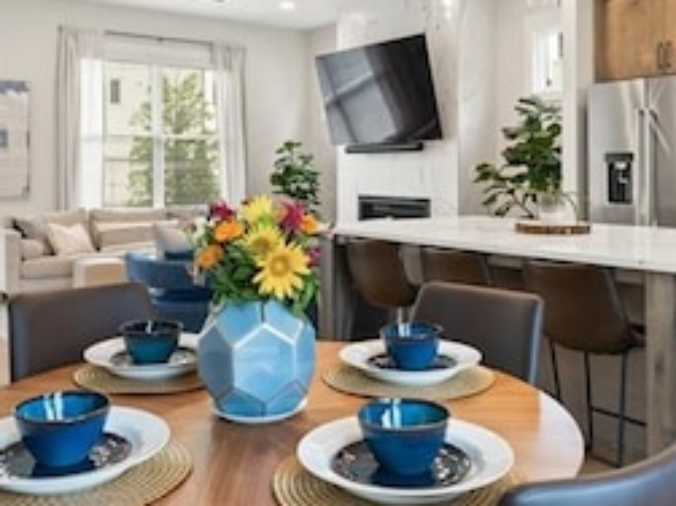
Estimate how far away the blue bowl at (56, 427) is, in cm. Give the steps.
Edge pixels: (13, 412), (110, 412)
Real size ~ 13.1 cm
Size in the image = 110 - 13 = 97 px
Focal length ~ 800 px
Depth = focal length * real size / size in the image = 800 * 13.1 / 97 = 108.0 cm
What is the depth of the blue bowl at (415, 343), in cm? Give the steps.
Edge pixels: (382, 338), (441, 338)
Real size ~ 12.0 cm
Size in the image = 441 - 382 = 59 px
Depth = focal length * real size / size in the image = 800 * 12.0 / 59 = 162.7 cm
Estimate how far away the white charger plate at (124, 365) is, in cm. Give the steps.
Edge pixels: (84, 362), (197, 355)
Real size ~ 23.5 cm
Size in the image = sqrt((197 - 84)**2 + (362 - 355)**2) = 113 px
Depth = focal length * real size / size in the image = 800 * 23.5 / 113 = 166.4 cm
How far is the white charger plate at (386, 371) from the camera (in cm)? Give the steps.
Edge pixels: (340, 359), (481, 361)
Real size ~ 29.7 cm
Size in the image = sqrt((481 - 340)**2 + (361 - 359)**2) = 141 px
Depth = focal length * real size / size in the image = 800 * 29.7 / 141 = 168.5 cm
